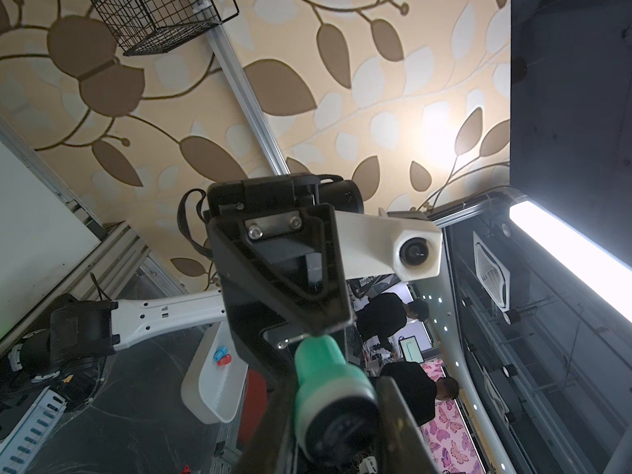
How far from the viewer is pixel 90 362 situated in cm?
42.1

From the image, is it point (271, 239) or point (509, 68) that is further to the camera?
point (509, 68)

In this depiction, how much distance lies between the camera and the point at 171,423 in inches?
24.61

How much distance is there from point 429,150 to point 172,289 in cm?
73.4

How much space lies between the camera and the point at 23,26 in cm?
50.8

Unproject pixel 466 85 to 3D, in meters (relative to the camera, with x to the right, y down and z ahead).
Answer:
(0.313, -0.293, 0.544)

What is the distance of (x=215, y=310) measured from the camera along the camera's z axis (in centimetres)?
47.9

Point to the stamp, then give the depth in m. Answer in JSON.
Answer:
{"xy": [327, 392], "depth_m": 0.072}

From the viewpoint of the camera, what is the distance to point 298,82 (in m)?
0.542

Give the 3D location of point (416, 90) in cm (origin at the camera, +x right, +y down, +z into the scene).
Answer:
(20.9, -28.2, 54.8)

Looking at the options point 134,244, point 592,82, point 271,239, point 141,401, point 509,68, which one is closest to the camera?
point 271,239

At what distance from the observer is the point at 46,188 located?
0.557 meters

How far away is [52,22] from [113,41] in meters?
0.090

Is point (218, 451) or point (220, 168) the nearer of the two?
point (220, 168)

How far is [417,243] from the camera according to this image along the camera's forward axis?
189 millimetres

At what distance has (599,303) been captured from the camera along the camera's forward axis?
0.406 meters

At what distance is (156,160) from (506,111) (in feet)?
2.536

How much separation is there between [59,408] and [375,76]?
0.757 metres
